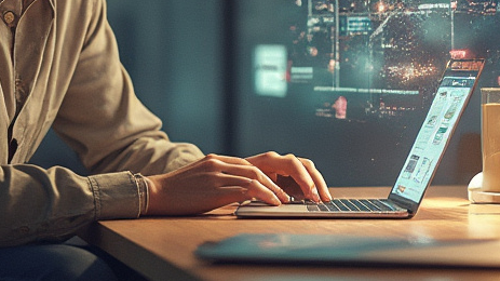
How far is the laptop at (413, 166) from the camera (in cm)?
155.1
